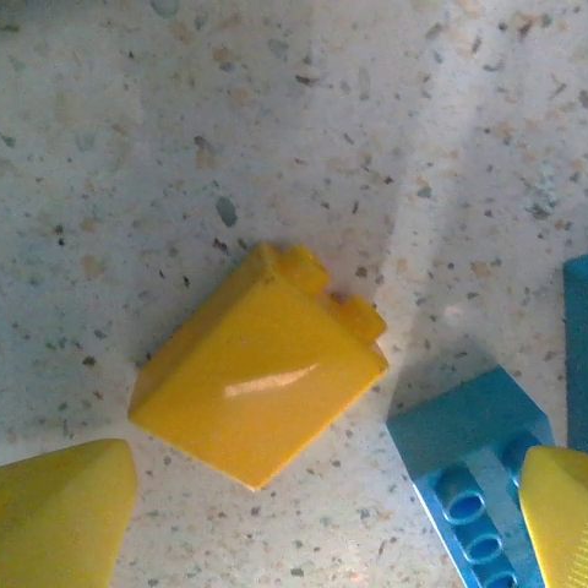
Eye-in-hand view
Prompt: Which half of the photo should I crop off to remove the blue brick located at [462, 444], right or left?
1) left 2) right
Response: 2

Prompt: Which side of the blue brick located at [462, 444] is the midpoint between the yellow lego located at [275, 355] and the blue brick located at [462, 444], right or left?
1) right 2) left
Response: 2

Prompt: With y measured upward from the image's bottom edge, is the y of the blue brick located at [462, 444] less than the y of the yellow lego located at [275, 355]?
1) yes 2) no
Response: 1

